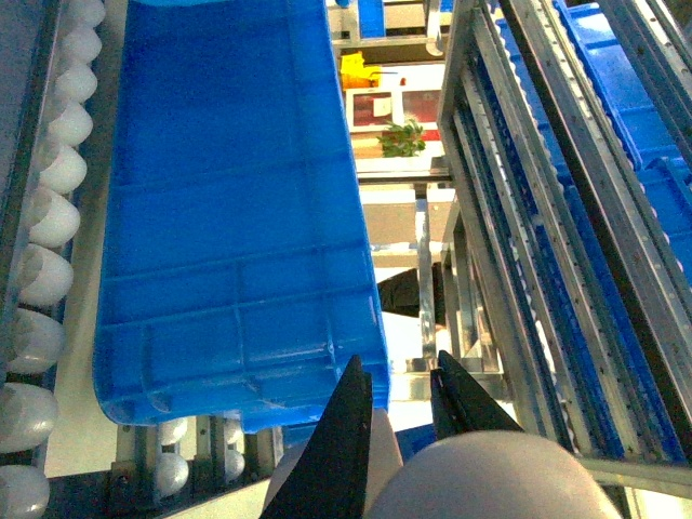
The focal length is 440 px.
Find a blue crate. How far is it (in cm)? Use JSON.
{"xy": [239, 305], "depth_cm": 23.8}
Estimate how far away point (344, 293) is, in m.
0.238
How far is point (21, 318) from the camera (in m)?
0.227
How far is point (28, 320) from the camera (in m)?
0.229
